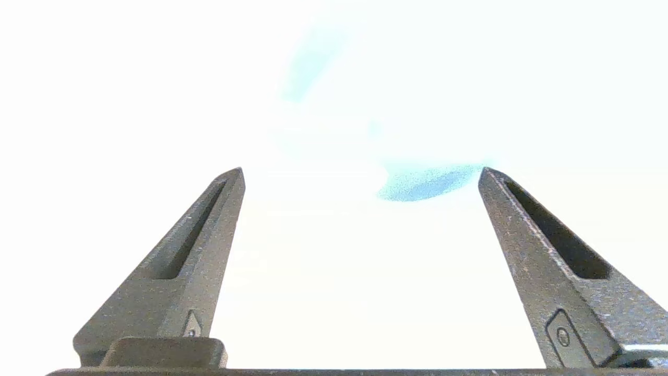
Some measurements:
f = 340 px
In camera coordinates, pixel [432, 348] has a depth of 10.6 inches.
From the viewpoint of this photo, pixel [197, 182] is 6.9 inches away.
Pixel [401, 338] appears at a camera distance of 10.3 inches.
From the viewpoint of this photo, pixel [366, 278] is 8.4 inches away.
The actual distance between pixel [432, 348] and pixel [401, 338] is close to 1.1 inches.
